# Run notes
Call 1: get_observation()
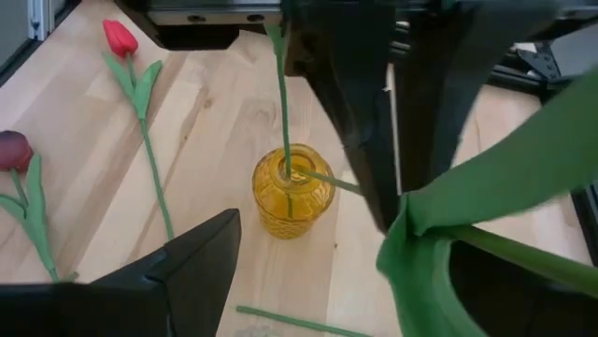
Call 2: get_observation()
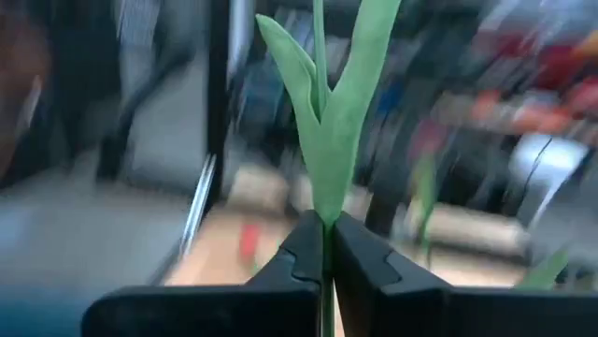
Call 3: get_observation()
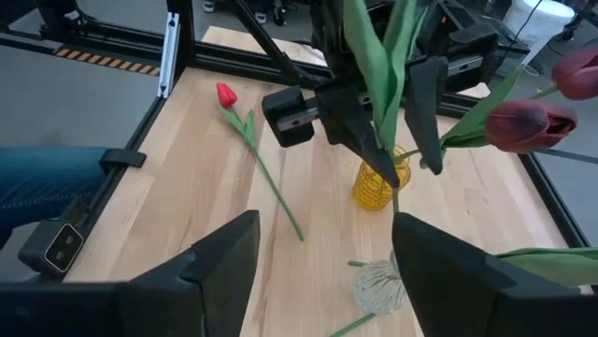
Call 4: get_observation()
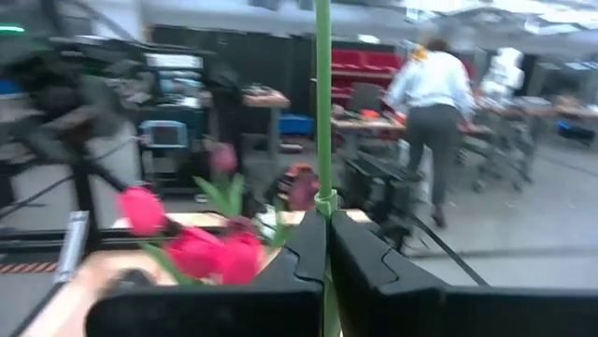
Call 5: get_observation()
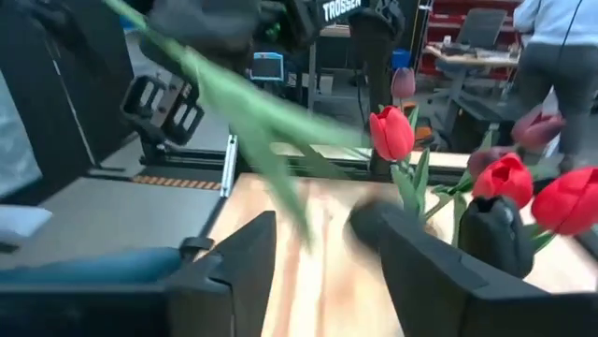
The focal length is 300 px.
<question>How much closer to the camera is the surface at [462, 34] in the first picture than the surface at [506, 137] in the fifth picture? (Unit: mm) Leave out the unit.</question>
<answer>1984</answer>
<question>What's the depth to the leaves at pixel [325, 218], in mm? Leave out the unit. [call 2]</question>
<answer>96</answer>
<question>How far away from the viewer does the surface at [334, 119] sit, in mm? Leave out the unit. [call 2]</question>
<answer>100</answer>
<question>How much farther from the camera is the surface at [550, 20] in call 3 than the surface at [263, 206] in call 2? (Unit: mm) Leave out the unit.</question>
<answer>1550</answer>
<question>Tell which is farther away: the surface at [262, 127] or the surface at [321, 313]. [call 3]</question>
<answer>surface at [262, 127]</answer>
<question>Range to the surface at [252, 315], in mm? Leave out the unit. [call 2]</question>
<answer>35</answer>
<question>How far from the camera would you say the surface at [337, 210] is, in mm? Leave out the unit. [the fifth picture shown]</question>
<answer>667</answer>
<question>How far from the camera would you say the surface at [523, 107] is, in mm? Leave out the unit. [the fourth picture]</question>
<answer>3255</answer>
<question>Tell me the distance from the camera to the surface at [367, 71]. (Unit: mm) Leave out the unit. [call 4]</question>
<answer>4297</answer>
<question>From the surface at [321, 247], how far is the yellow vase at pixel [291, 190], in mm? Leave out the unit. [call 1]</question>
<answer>109</answer>
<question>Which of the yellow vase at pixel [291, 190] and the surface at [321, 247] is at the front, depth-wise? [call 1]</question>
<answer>yellow vase at pixel [291, 190]</answer>
